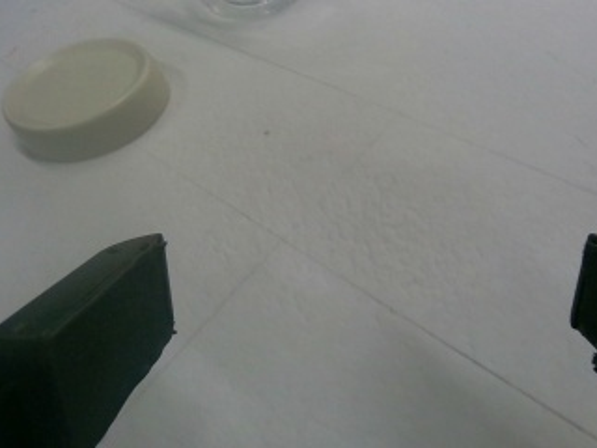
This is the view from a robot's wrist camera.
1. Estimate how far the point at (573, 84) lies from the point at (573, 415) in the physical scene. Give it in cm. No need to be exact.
17 centimetres.
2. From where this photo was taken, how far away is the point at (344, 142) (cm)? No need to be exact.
20 centimetres.
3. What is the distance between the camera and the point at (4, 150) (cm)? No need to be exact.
24 centimetres.
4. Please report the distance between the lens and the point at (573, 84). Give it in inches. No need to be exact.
8 inches.
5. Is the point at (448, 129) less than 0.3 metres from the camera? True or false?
True.
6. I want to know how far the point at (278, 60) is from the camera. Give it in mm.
248 millimetres.
